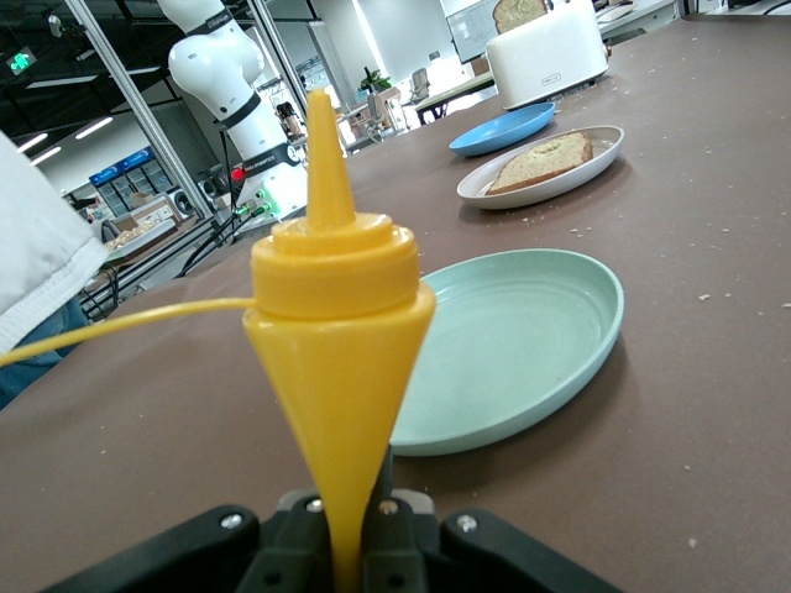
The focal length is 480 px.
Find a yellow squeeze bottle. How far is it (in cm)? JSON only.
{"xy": [336, 326], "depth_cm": 10.2}
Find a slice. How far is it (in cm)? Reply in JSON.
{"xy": [553, 157], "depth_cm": 56.1}
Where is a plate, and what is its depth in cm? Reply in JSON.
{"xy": [525, 324], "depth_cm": 31.3}
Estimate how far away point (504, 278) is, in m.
0.365
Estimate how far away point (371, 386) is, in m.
0.107
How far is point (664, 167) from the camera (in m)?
0.458
